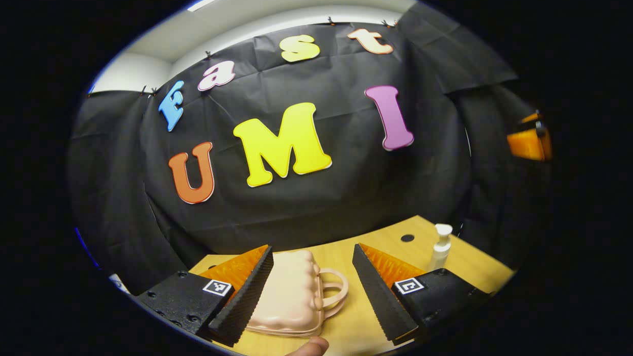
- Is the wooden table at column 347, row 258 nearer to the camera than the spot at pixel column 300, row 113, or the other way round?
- The nearer one is the wooden table at column 347, row 258.
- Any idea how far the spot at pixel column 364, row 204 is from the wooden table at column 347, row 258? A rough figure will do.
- I'd say 230 mm.
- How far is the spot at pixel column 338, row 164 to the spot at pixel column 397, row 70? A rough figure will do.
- My estimate is 586 mm.
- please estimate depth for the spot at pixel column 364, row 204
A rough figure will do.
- 569 mm.
